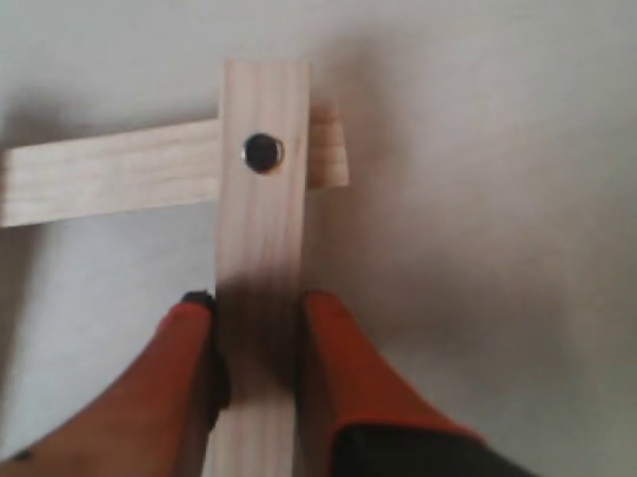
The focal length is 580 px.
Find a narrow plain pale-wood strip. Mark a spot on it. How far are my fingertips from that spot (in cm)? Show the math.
Where the fingertips would meet: at (259, 334), depth ≈ 12.0 cm
Narrow plain pale-wood strip: at (265, 93), depth ≈ 10.5 cm
Ahead = object depth - fingertip depth = 10.5 - 12.0 = -1.5 cm
Right of the fingertips ≈ 0.1 cm
Down from the fingertips ≈ -4.8 cm
Total distance = √(ahead² + right² + down²) = √((-1.5)² + 0.1² + (-4.8)²) = 5.0 cm
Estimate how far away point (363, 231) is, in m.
0.134
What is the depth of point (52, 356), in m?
0.147
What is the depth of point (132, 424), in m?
0.070
